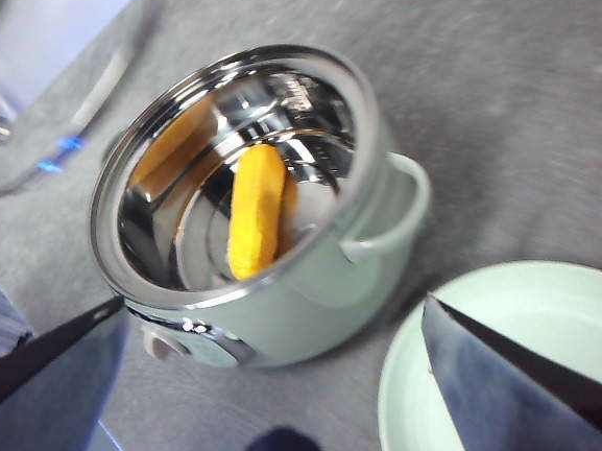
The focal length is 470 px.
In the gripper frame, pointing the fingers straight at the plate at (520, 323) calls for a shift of 168 millimeters to the right and 114 millimeters down.
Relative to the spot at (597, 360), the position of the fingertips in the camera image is higher.
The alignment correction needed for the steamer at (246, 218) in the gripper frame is 23 millimeters to the left and 63 millimeters down.
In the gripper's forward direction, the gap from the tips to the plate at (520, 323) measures 161 millimeters.
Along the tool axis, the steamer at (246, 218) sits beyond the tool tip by 230 millimeters.
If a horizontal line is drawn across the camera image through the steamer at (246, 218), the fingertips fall below it.
